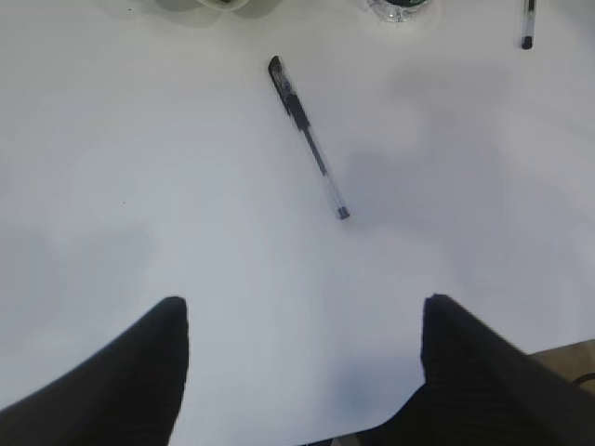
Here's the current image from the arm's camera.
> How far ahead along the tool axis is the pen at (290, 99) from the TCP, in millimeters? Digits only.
289
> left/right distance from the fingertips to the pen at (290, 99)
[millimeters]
left: 11
